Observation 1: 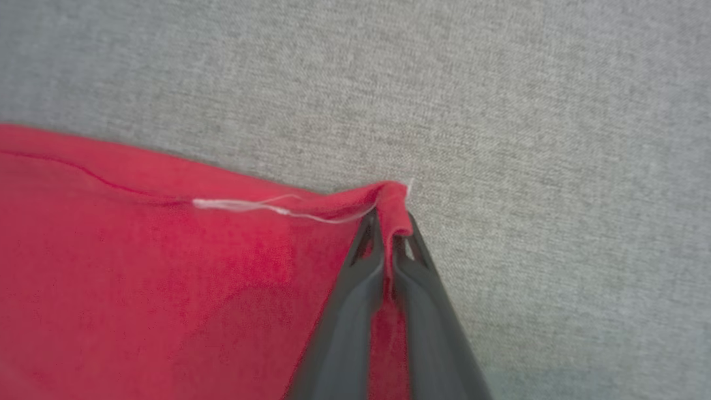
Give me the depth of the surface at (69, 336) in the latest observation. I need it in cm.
10.5 cm
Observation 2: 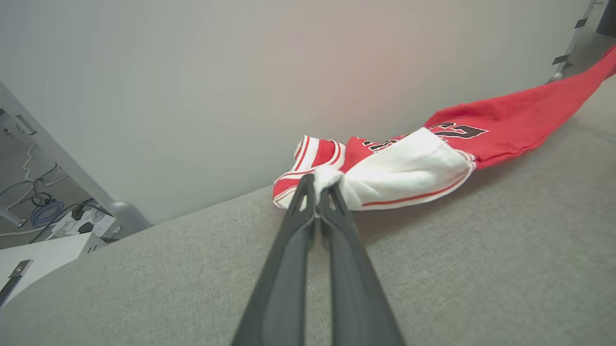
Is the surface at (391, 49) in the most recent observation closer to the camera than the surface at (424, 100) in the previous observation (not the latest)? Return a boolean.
false
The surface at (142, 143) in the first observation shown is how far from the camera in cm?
10.9 cm
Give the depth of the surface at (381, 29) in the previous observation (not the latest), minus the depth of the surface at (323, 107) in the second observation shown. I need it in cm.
-35.8 cm
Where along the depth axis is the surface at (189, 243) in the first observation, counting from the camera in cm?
10.5 cm
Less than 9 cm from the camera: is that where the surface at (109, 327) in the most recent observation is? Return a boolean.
false
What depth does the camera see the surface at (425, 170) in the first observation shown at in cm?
10.7 cm
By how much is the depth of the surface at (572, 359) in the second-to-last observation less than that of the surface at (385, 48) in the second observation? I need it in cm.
32.6 cm
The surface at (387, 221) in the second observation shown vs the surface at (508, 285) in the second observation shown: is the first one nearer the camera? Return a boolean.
false
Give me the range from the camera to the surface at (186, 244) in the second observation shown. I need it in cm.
23.1 cm
